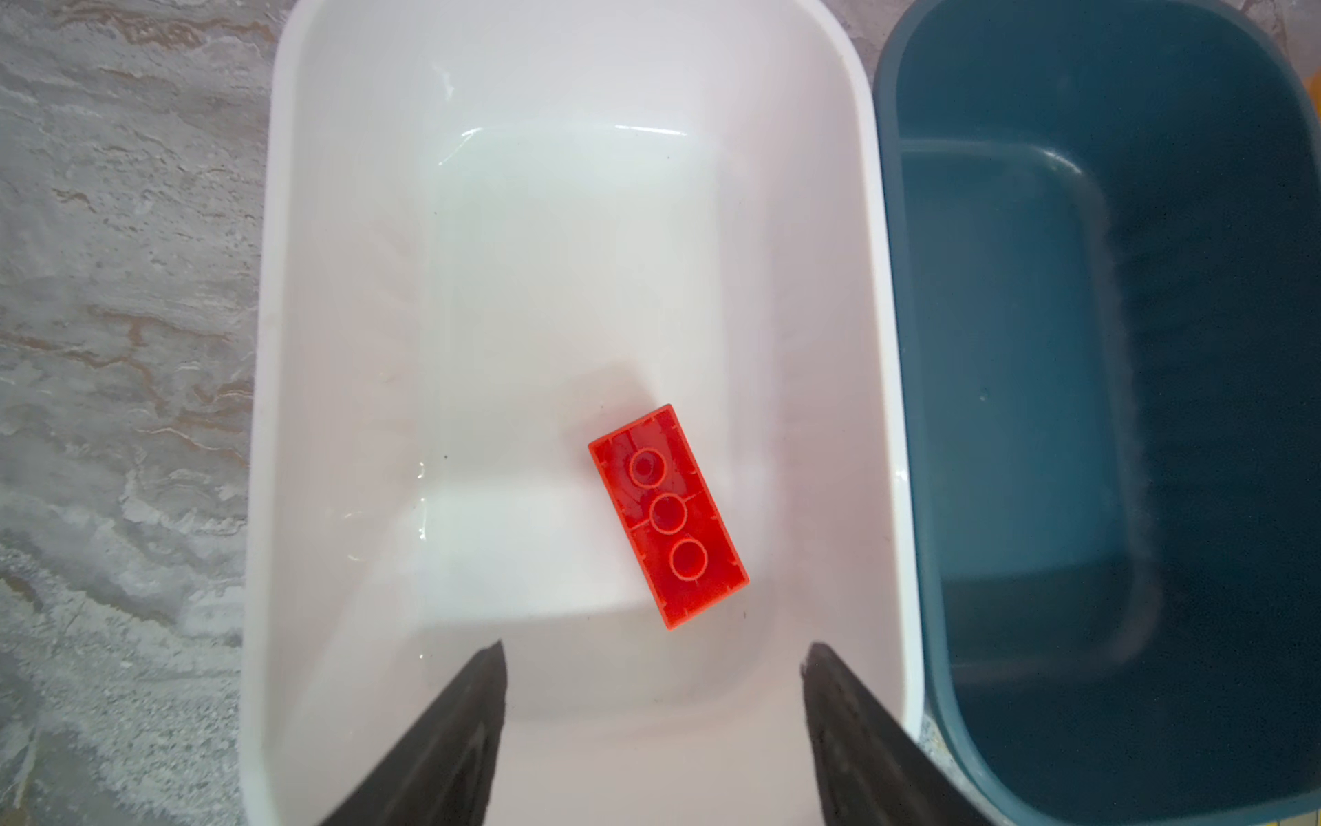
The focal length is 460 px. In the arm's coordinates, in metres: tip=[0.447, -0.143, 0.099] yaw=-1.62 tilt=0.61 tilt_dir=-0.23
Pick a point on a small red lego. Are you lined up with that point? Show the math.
Small red lego: pixel (644, 460)
Going straight down, the gripper lands at: (622, 581)
Error right in the image ≈ 0.006 m
Error up in the image ≈ 0.041 m
Image right, in the arm's axes = (cos(yaw), sin(yaw)) = (cos(-1.62), sin(-1.62)) = (-0.049, -0.999)
Image up, in the arm's axes = (-sin(yaw), cos(yaw)) = (0.999, -0.049)
Move = error right × image right + error up × image up = 0.006 × (-0.049, -0.999) + 0.041 × (0.999, -0.049) = (0.041, -0.008) m
Goal = tip + move = (0.447, -0.143) + (0.041, -0.008) = (0.488, -0.151) m
Distance to move = √(0.041² + (-0.008)²) = 0.042 m
Lined up (within 0.02 m)? 0.042 ≥ 0.02, so no
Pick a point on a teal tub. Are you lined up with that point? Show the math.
Teal tub: pixel (1098, 135)
Going straight down, the gripper lands at: (622, 581)
Error right in the image ≈ 0.204 m
Error up in the image ≈ 0.172 m
Image right, in the arm's axes = (cos(yaw), sin(yaw)) = (cos(-1.62), sin(-1.62)) = (-0.049, -0.999)
Image up, in the arm's axes = (-sin(yaw), cos(yaw)) = (0.999, -0.049)
Move = error right × image right + error up × image up = 0.204 × (-0.049, -0.999) + 0.172 × (0.999, -0.049) = (0.162, -0.212) m
Goal = tip + move = (0.447, -0.143) + (0.162, -0.212) = (0.609, -0.355) m
Distance to move = √(0.162² + (-0.212)²) = 0.267 m
Lined up (within 0.02 m)? 0.267 ≥ 0.02, so no
